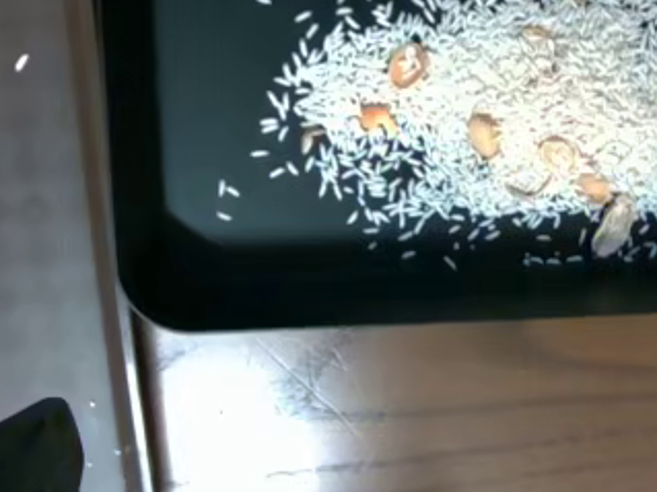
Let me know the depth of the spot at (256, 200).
Maybe 10.9 inches.
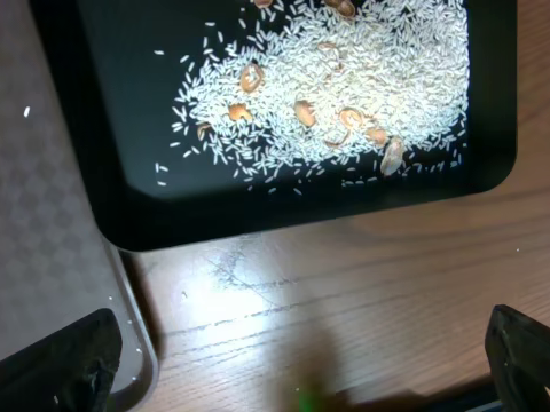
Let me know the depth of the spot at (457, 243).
Maybe 11.6 inches.
